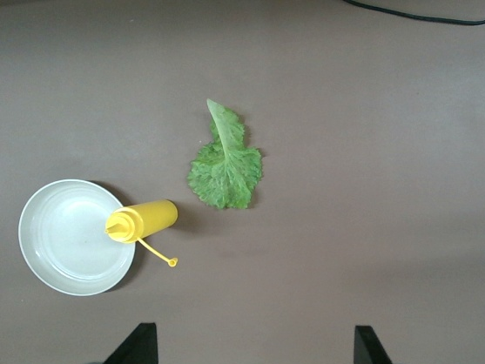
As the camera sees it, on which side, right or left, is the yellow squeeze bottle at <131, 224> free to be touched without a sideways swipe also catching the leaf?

left

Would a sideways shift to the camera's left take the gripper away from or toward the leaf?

toward

